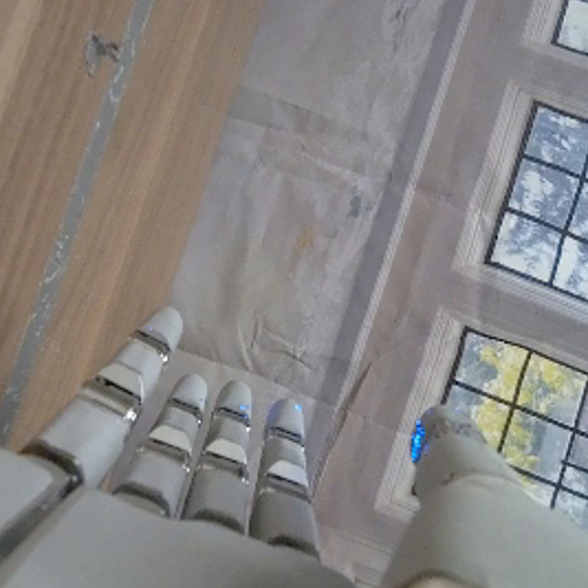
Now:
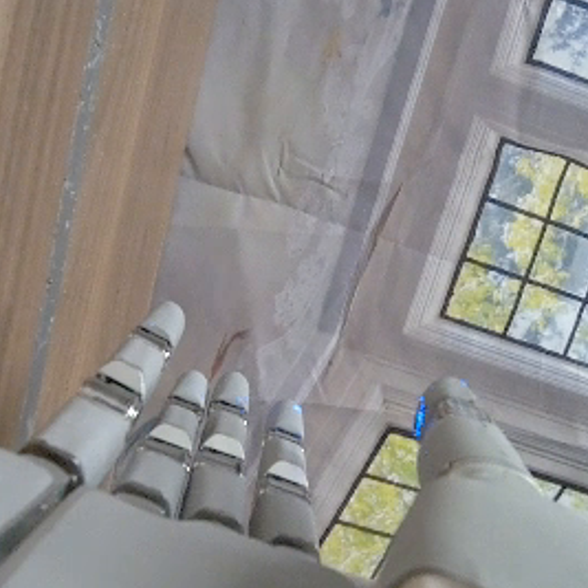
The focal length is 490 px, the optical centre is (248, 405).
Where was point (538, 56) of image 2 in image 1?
[495, 258]
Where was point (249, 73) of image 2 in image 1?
[228, 255]
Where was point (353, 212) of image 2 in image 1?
[324, 386]
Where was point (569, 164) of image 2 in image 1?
[531, 354]
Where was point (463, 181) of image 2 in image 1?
[430, 364]
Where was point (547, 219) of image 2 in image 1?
[513, 404]
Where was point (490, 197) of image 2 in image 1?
[456, 380]
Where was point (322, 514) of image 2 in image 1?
out of view
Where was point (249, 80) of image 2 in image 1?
[227, 261]
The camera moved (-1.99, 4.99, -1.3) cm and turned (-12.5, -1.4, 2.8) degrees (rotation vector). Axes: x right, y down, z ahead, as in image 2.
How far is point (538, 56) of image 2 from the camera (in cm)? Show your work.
In image 1: (495, 258)
Lens distortion: small, but non-square pixels can throw off triangulation
Depth ≈ 45.9 cm
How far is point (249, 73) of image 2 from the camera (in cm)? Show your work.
In image 1: (228, 255)
Lens distortion: small, but non-square pixels can throw off triangulation
Depth ≈ 47.6 cm
